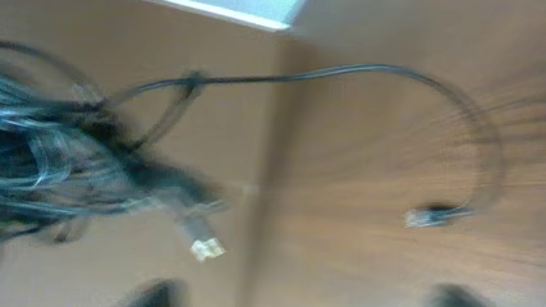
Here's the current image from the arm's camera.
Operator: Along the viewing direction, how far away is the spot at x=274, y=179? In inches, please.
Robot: 29.0
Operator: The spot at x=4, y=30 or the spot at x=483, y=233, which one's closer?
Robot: spot at x=483, y=233
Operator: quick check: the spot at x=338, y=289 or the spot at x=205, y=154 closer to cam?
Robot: spot at x=338, y=289
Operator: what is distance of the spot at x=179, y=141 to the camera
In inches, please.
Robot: 38.6
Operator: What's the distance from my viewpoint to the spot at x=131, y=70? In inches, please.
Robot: 38.6
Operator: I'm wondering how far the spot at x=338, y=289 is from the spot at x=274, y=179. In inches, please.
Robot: 13.4
